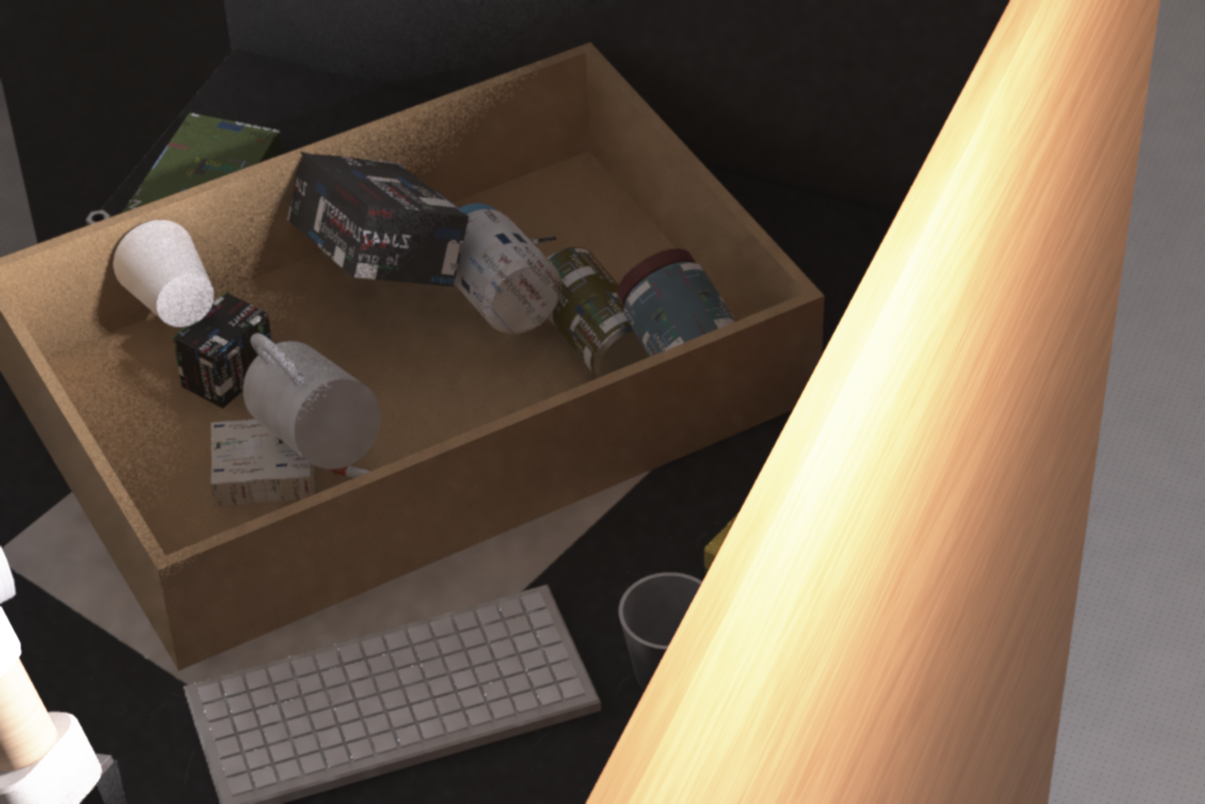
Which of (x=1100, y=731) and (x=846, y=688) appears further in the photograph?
(x=1100, y=731)

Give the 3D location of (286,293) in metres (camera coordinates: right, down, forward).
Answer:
(-0.284, -0.098, 2.556)

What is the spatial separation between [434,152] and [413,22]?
0.189m

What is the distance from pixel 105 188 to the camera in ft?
12.134

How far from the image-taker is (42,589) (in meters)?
2.317

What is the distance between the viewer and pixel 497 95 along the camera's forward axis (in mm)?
2582

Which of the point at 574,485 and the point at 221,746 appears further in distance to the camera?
the point at 574,485

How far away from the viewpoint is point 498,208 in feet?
8.632

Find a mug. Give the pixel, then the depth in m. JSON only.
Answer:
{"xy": [311, 403], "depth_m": 2.275}

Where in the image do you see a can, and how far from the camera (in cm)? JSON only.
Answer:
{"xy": [593, 313], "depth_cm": 243.5}

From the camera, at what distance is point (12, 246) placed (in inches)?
153.14

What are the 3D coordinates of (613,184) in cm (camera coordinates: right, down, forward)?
(1.0, -20.3, 265.1)

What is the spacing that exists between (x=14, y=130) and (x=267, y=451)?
140.2 centimetres

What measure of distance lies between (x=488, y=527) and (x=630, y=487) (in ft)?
0.427

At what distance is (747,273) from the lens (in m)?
2.460

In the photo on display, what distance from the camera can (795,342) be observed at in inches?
93.84

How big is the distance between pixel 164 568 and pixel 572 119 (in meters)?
0.692

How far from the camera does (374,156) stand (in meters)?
2.553
